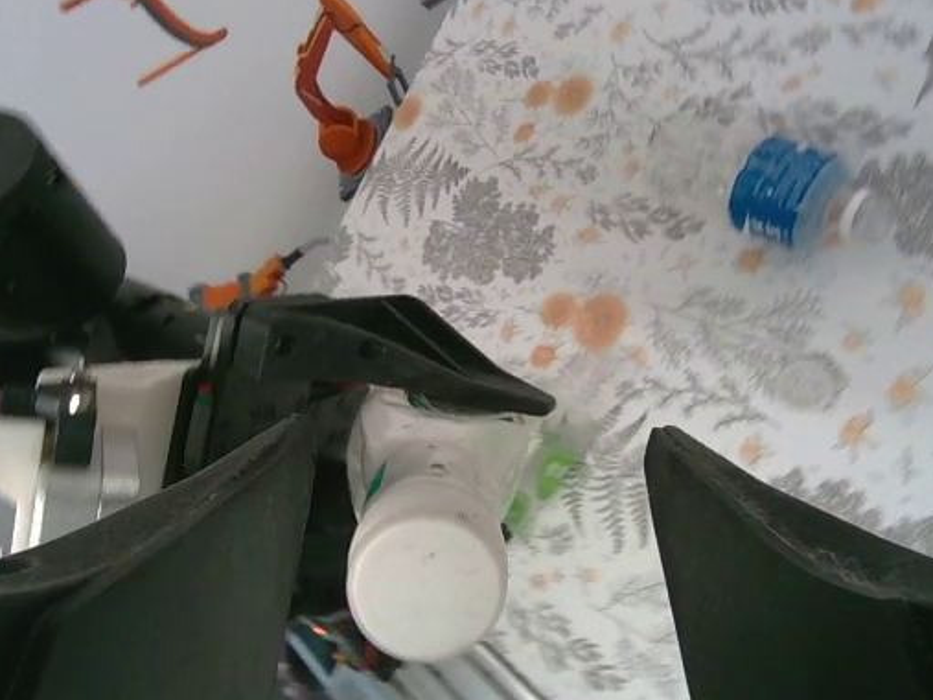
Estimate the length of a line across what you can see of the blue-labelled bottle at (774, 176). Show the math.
Actual size ≈ 6.2 cm
Edge pixels: (751, 235), (789, 139)
Size in pixels = √((789 − 751)² + (235 − 139)²) = 103 px
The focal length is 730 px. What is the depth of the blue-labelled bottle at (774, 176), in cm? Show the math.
Depth = focal length × actual size ÷ size in pixels = 730 × 6.2 ÷ 103 = 43.9 cm
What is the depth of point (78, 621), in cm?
6.3
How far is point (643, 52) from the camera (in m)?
0.611
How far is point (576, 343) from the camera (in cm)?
57.0
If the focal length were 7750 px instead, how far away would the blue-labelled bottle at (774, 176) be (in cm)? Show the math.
Depth = focal length × actual size ÷ size in pixels = 7750 × 6.2 ÷ 103 = 466.5 cm
